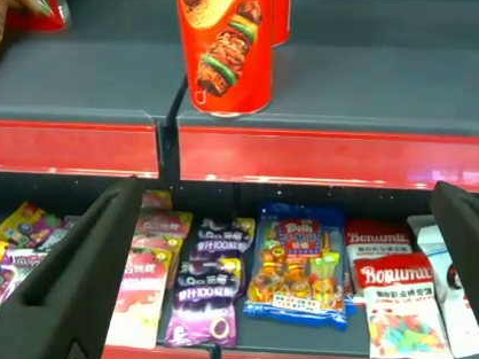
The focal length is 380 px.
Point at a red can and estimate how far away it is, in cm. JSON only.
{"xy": [227, 25], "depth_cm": 23.7}
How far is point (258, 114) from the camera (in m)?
0.278
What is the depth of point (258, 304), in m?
0.588
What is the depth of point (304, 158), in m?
0.276
